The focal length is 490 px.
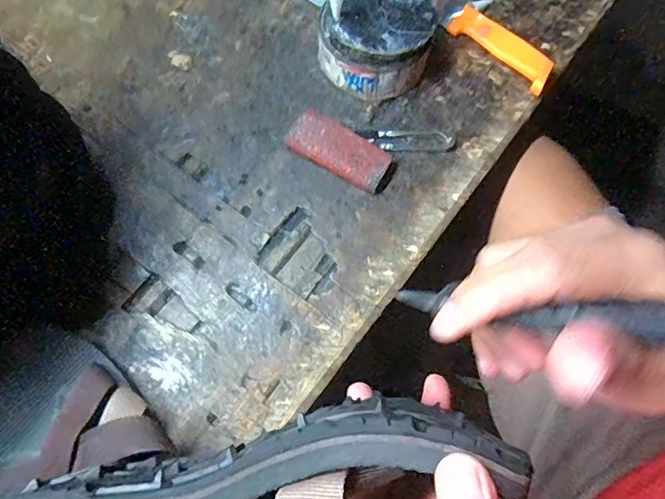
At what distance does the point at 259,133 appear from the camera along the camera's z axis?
0.448m

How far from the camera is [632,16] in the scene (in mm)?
417

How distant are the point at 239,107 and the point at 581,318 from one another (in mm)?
375

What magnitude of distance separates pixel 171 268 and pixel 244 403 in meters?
0.124

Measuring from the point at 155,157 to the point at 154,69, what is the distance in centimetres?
10.2

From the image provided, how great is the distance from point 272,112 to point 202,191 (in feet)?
0.328

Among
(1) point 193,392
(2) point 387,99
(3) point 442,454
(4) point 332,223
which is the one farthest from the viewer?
(2) point 387,99

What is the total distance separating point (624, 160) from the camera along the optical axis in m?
0.495

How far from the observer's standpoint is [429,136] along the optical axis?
0.450m

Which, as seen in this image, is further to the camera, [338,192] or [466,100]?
[466,100]

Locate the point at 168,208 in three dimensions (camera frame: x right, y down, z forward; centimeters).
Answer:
(-14.1, -3.5, 41.9)

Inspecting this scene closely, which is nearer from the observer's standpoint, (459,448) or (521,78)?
(459,448)

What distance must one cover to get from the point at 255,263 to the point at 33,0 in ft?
1.230

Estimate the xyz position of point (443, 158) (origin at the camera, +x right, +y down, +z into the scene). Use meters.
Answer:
(0.101, -0.083, 0.446)

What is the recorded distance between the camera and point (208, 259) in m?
0.404

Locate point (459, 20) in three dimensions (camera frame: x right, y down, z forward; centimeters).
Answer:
(12.9, -23.3, 49.1)

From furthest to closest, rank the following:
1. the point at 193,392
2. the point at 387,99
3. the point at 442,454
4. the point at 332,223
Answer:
the point at 387,99 > the point at 332,223 > the point at 193,392 > the point at 442,454

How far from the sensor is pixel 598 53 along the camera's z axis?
45.9cm

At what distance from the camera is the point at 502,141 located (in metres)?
0.454

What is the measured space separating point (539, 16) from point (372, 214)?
0.989 feet

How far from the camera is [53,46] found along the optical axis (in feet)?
1.563

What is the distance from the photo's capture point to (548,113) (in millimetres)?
529

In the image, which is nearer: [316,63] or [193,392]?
[193,392]
